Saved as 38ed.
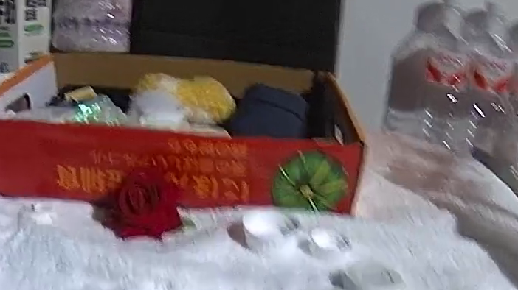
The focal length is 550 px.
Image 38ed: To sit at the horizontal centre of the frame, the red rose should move right.
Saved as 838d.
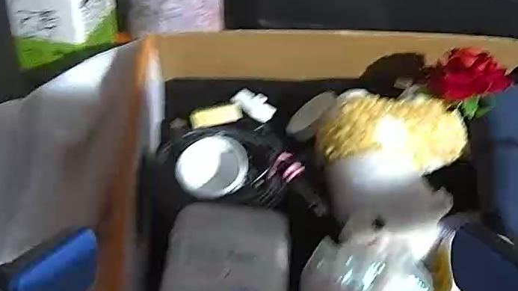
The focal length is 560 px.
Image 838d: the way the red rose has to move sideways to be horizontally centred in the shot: left.
